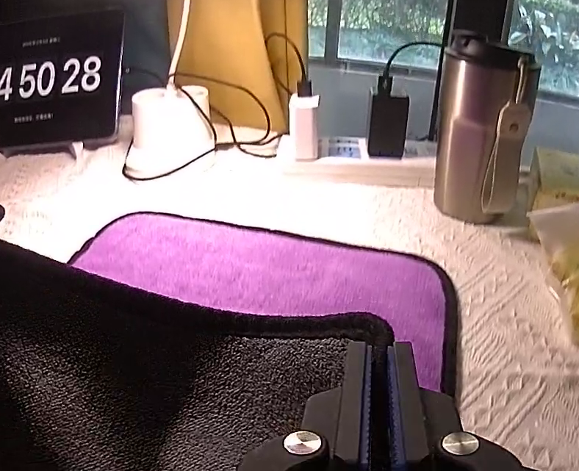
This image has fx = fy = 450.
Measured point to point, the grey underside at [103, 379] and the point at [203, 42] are 0.416 m apart.
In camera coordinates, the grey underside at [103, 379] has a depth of 0.174 m.
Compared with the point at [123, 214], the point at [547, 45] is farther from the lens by 1.539 m.
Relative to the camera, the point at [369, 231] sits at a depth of 0.389 m.
